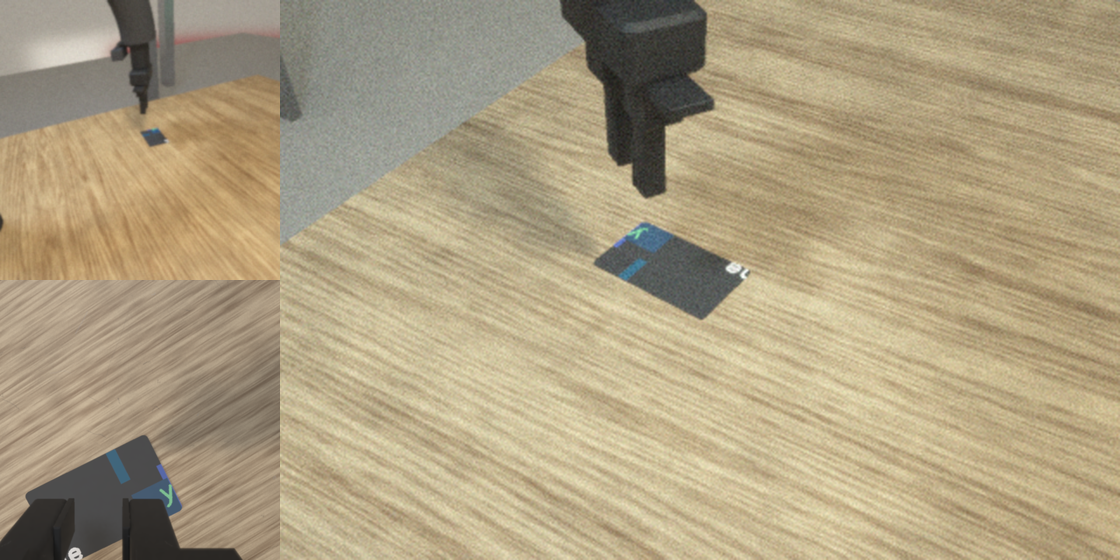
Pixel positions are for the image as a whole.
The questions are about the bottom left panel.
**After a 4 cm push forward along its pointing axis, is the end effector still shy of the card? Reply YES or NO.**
YES

